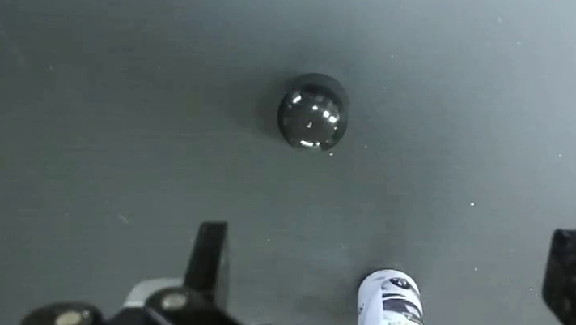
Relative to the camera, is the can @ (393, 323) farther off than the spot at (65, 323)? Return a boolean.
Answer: True
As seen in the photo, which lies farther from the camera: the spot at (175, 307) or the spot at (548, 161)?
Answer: The spot at (548, 161)
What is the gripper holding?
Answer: The gripper doesn't seem to be holding anything.
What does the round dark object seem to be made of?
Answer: It seems to be made of glass or glossy plastic.
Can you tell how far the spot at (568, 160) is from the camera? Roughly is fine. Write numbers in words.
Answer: Forty-six centimetres
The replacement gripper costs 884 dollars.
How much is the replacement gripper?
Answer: It costs 884 dollars.
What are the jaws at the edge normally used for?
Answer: Grasping and picking things up.
